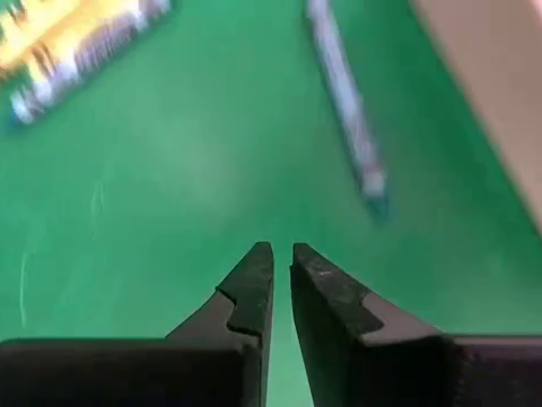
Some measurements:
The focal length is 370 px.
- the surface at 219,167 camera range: 145 mm
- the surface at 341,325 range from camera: 66 mm
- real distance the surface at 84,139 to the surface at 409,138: 130 mm
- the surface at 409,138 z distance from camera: 142 mm
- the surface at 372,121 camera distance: 143 mm
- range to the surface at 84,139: 147 mm
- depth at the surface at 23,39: 142 mm
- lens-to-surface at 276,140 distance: 144 mm
